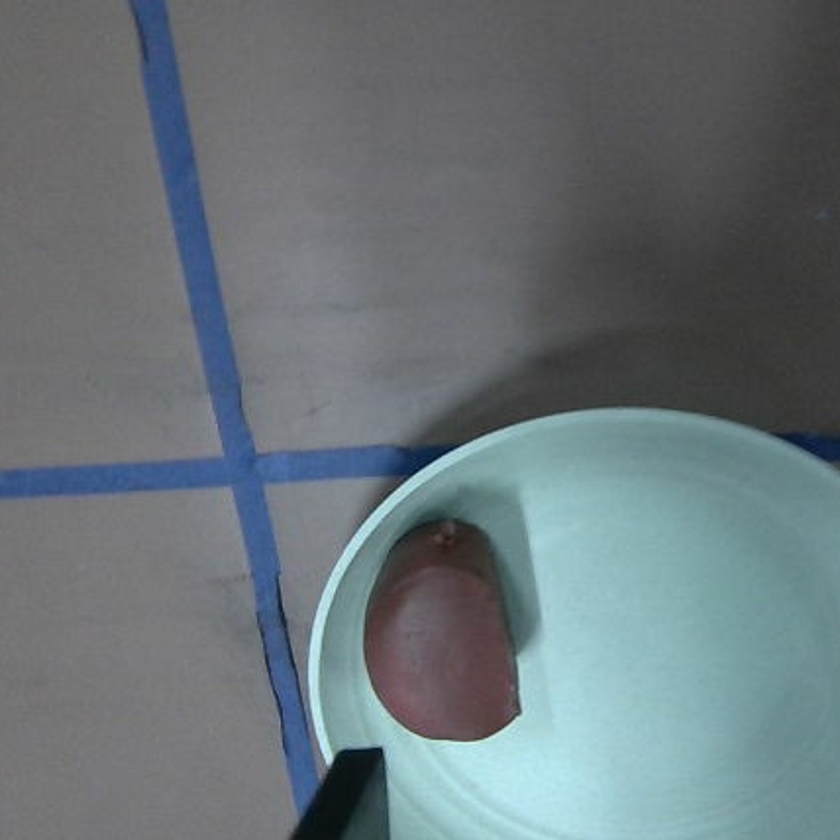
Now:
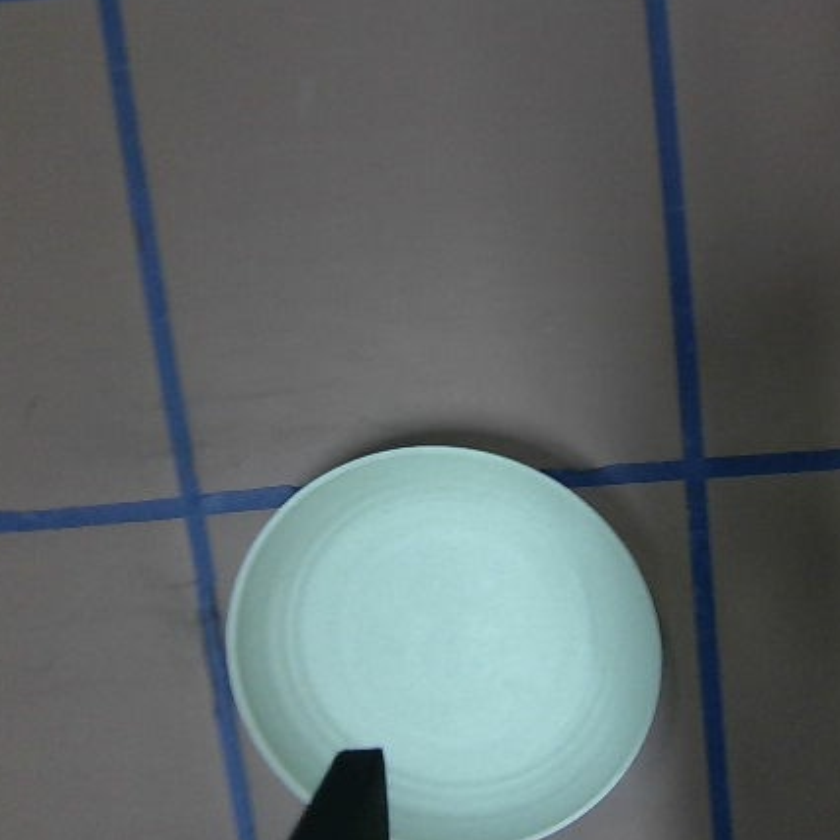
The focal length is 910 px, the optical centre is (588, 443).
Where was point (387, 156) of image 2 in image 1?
out of view
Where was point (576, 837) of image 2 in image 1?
out of view
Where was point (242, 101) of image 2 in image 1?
out of view
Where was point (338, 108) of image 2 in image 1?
out of view
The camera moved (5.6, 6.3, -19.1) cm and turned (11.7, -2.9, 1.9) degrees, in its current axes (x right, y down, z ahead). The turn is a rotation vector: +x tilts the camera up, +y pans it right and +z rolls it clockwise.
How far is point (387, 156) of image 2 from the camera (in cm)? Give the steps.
Same point in image 1: out of view, so can't triangulate
Estimated depth ≈ 44.9 cm
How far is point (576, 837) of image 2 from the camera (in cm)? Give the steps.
Same point in image 1: out of view, so can't triangulate
Estimated depth ≈ 50.0 cm
